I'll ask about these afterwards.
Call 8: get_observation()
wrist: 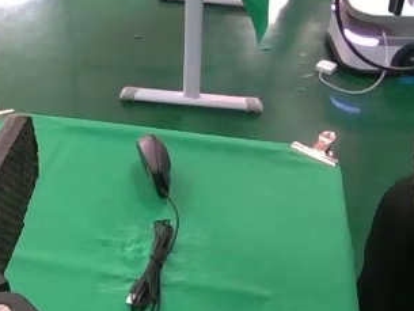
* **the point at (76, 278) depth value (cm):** 69.2
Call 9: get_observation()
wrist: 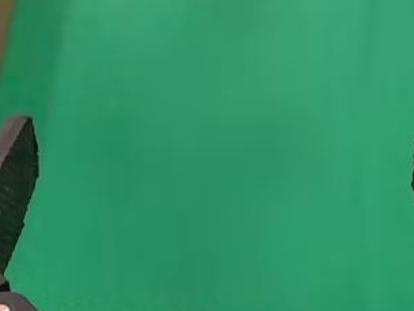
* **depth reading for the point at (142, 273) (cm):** 38.9
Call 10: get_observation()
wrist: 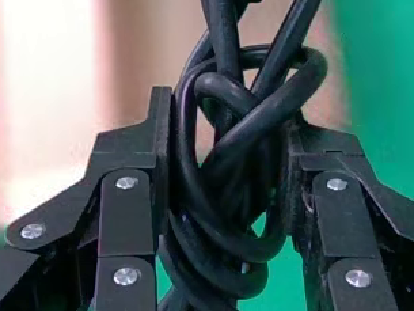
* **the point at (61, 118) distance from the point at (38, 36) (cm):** 8.4
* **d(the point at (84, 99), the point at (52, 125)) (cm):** 3.8
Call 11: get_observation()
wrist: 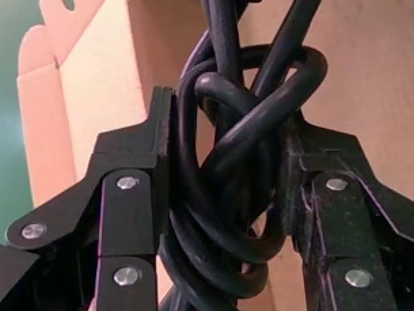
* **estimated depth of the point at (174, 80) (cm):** 30.7
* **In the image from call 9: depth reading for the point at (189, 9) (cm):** 44.9
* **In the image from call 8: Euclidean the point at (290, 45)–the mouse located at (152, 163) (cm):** 189.4
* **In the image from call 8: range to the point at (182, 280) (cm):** 70.2
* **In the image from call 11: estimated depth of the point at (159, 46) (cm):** 30.5
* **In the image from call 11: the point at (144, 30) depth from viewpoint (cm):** 30.2
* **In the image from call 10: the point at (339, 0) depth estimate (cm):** 44.8
